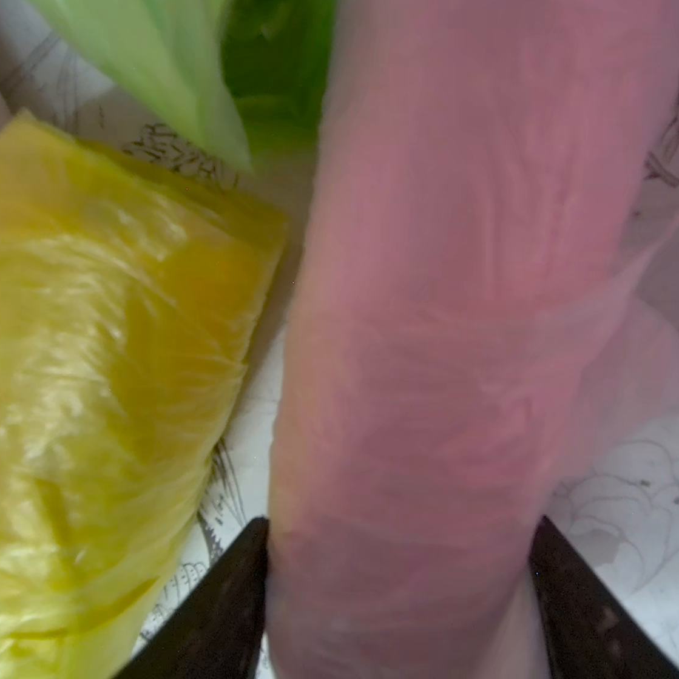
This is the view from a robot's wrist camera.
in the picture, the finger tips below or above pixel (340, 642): Above.
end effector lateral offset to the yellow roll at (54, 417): Left: 0.063 meters.
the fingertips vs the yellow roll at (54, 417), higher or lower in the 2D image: Lower.
